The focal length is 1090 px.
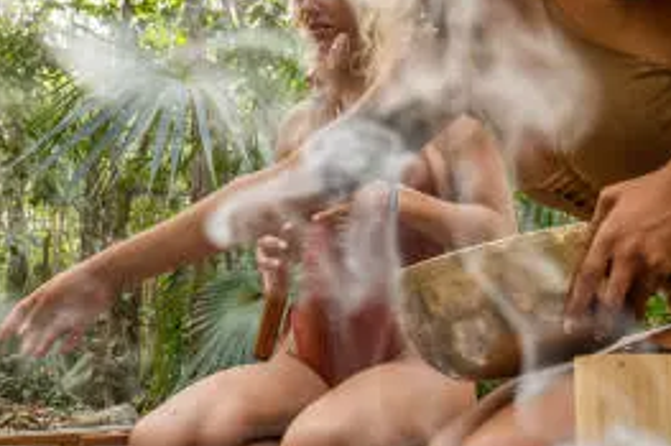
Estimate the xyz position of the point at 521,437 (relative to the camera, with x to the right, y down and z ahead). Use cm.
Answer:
(34, 39, 198)

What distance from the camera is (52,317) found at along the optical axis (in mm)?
2390

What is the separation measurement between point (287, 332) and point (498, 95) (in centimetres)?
188

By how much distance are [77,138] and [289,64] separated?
5.13 feet

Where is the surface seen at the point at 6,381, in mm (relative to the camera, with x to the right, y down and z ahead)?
(-3024, 1458, 10361)

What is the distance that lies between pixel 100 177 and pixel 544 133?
6.17 m

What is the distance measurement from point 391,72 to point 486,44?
1.57 feet

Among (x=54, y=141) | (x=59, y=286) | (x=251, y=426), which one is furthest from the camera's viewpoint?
(x=54, y=141)

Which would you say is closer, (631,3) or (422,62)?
(631,3)

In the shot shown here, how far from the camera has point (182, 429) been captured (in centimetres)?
338

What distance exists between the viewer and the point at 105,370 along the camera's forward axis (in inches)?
399

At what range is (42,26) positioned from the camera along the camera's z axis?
10603 mm

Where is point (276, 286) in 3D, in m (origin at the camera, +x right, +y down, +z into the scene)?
(-0.18, 0.20, 3.48)

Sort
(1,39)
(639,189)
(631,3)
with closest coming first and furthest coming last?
1. (639,189)
2. (631,3)
3. (1,39)

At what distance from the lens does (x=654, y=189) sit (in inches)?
63.7

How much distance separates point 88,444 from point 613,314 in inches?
114

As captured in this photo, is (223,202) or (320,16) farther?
(320,16)

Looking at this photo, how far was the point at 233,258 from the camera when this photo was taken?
6603mm

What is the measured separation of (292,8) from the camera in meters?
4.01

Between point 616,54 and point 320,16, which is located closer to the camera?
point 616,54

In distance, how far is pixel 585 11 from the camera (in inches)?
77.4

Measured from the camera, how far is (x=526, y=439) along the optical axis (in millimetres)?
1967

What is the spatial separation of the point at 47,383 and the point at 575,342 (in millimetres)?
9190
